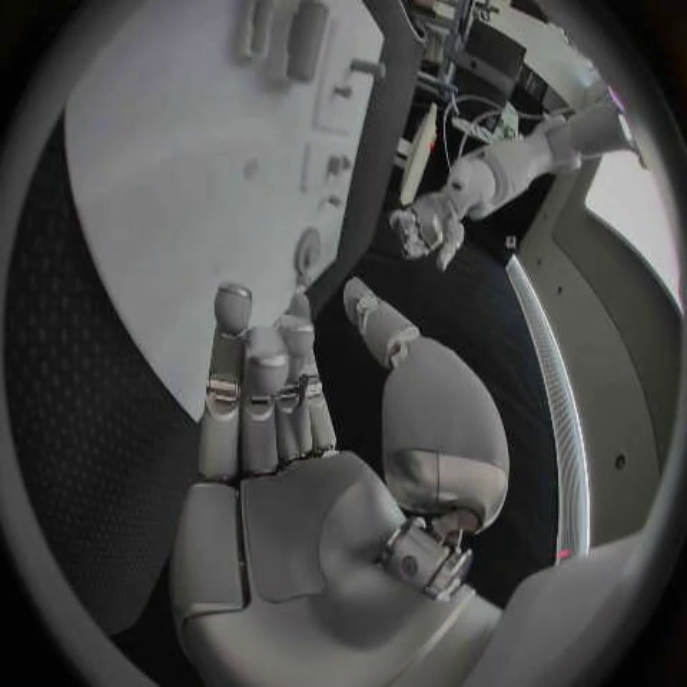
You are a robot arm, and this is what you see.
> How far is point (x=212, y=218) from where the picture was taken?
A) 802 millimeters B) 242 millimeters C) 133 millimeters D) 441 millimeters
C
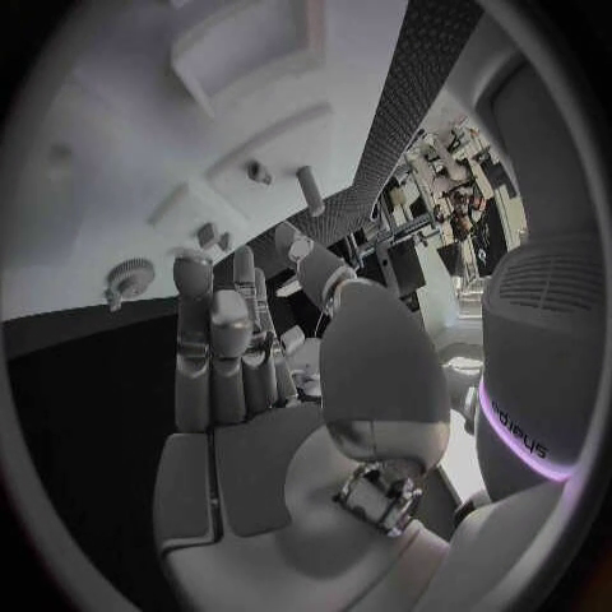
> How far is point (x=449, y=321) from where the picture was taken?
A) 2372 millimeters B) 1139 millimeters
A
